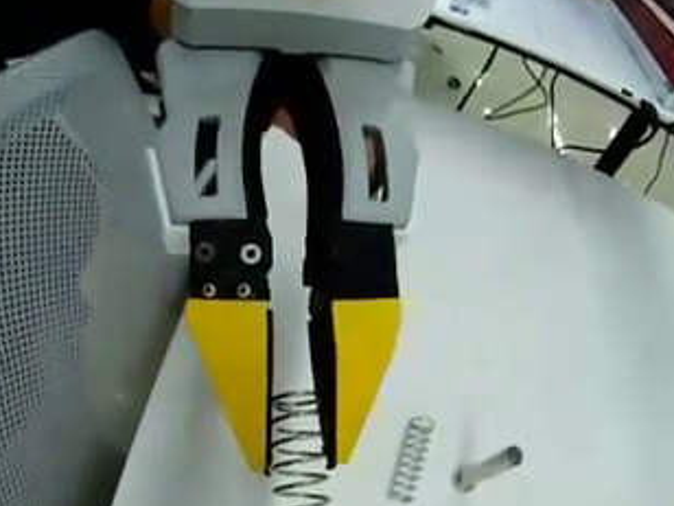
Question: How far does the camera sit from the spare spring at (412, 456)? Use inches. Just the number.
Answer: 10.0

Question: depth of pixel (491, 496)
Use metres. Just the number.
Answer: 0.248

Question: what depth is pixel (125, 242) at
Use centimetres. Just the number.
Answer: 26.5

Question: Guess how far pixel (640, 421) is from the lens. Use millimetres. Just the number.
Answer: 310

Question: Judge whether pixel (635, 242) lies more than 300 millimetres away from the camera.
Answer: yes

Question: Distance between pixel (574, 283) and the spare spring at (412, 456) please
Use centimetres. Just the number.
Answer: 23.9

